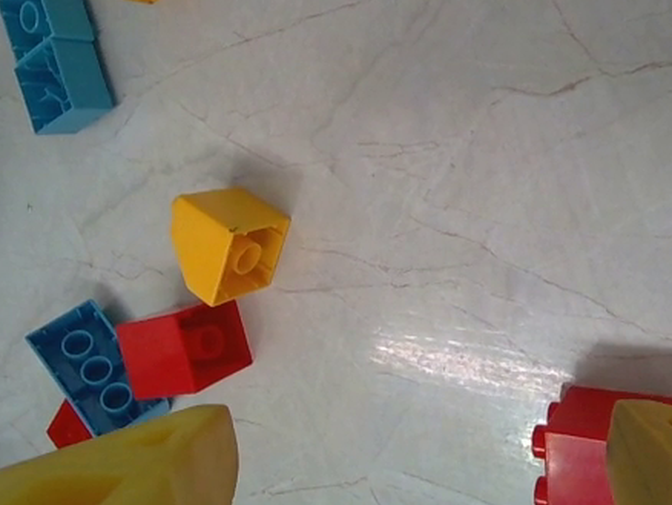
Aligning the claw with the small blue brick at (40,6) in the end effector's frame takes 16.3 centimetres left and 3.7 centimetres up.
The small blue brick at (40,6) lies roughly 26.2 centimetres from the fingertips.
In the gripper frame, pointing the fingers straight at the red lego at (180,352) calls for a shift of 8.9 centimetres left and 7.7 centimetres down.
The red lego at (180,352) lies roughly 16.3 centimetres from the fingertips.
